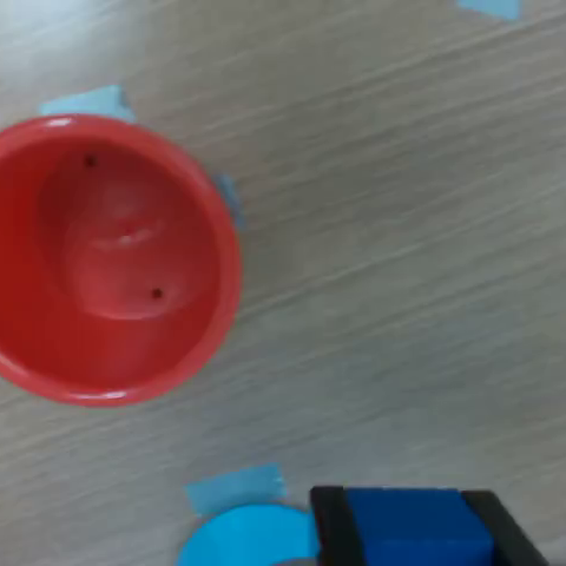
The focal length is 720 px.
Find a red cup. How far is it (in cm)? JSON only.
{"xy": [86, 252], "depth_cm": 29.4}
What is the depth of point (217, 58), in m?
0.28
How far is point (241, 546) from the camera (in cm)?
31.5
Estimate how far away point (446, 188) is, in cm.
29.3
